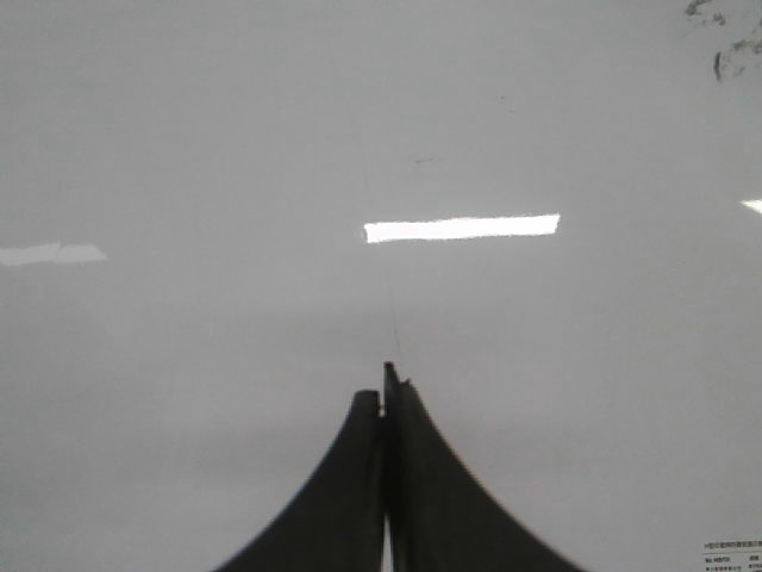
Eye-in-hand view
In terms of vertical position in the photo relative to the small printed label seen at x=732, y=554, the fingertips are further up.
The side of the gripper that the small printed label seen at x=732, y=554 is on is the right.
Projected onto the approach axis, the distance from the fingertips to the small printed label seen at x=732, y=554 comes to 0.120m.
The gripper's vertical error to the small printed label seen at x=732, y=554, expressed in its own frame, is 0.155m down.
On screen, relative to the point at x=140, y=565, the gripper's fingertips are higher.
